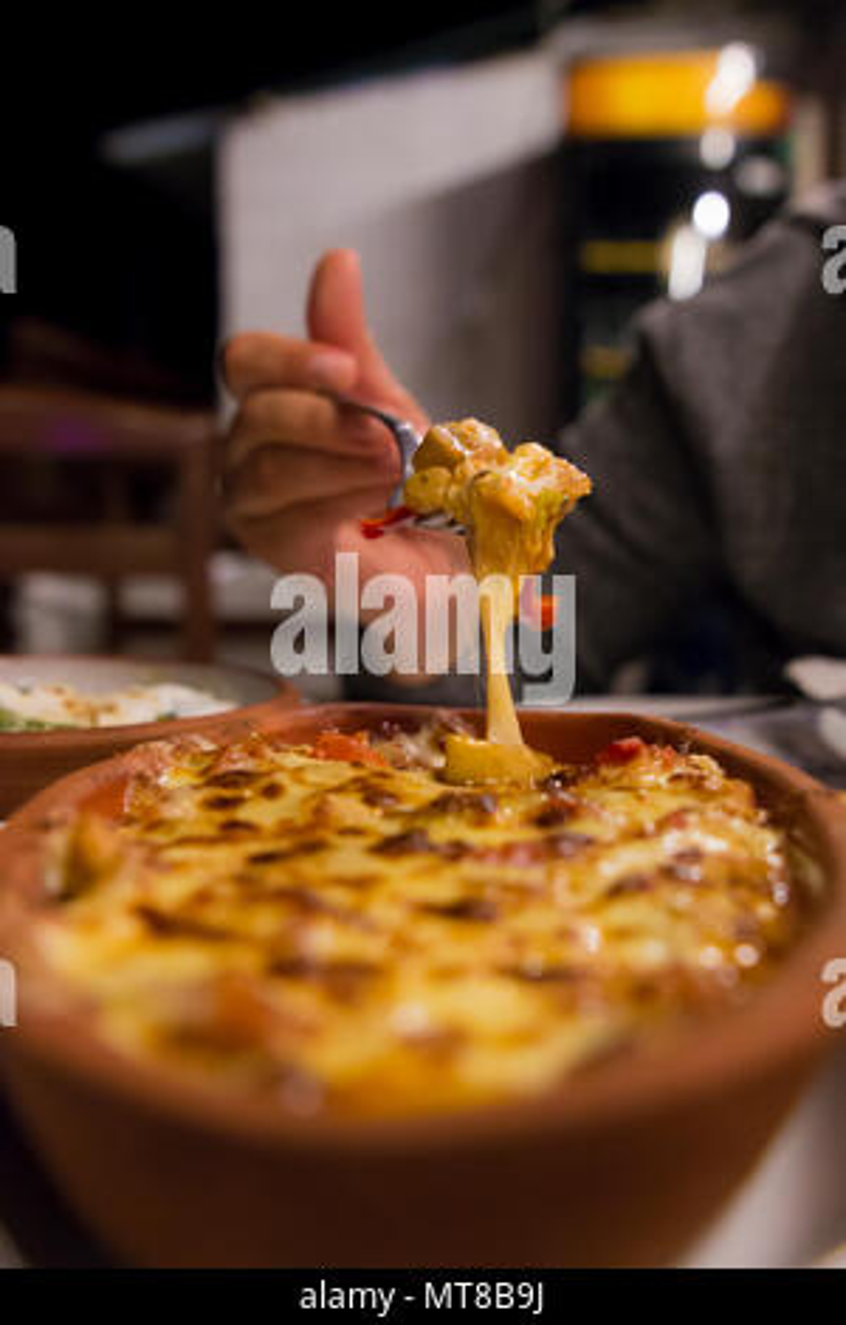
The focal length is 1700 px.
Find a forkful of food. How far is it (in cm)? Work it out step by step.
Pixel: (494, 539)
Edges: (472, 421), (511, 771)
Apparent size = √((511 − 472)² + (771 − 421)²) = 352 px
Real size ≈ 8.5 cm
Distance from the camera = focal length × real size ÷ apparent size = 1700 × 8.5 ÷ 352 = 41.1 cm
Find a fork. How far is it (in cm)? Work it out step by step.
Pixel: (407, 458)
Edges: (351, 396), (430, 528)
Apparent size = √((430 − 351)² + (528 − 396)²) = 154 px
Real size ≈ 4.1 cm
Distance from the camera = focal length × real size ÷ apparent size = 1700 × 4.1 ÷ 154 = 45.3 cm
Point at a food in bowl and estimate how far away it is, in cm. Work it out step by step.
Pixel: (407, 917)
Edges: (35, 928), (807, 900)
Apparent size = √((807 − 35)² + (928 − 900)²) = 773 px
Real size ≈ 15.4 cm
Distance from the camera = focal length × real size ÷ apparent size = 1700 × 15.4 ÷ 773 = 33.9 cm
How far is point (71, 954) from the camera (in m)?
0.322
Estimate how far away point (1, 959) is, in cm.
31.8
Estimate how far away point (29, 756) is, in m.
0.453
